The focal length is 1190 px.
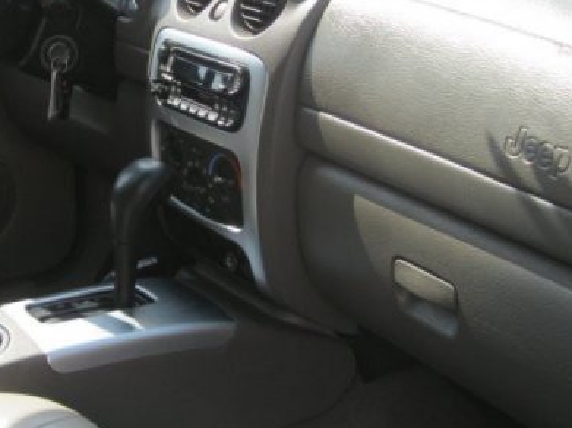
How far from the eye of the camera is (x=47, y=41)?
7.89ft

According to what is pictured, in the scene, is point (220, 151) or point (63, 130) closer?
point (220, 151)

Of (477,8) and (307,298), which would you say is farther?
(307,298)

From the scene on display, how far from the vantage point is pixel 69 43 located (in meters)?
2.43

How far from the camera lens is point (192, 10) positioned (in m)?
2.20

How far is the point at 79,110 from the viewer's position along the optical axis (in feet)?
8.75

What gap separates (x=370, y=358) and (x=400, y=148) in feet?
2.21

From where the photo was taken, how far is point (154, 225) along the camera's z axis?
2.49 m

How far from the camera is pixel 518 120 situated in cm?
157

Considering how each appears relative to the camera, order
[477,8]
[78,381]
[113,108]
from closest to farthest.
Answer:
[477,8] → [78,381] → [113,108]

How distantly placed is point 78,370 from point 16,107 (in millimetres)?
1083

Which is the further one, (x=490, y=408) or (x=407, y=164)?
(x=490, y=408)

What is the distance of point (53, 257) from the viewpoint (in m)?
3.07

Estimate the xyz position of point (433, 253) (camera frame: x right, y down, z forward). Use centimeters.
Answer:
(22, 6, 177)

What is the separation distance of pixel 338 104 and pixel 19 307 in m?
0.71

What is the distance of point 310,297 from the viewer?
2150mm

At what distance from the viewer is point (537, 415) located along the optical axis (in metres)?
1.74

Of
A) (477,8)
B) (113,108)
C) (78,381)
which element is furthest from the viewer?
(113,108)

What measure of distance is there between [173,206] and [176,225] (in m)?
0.05

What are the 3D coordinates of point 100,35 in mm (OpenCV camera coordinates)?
(-387, -372, 2458)

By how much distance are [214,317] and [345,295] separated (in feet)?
0.93

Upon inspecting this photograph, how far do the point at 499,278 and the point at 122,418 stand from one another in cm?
76

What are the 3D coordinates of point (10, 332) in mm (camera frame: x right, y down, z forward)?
(-477, 206, 2042)
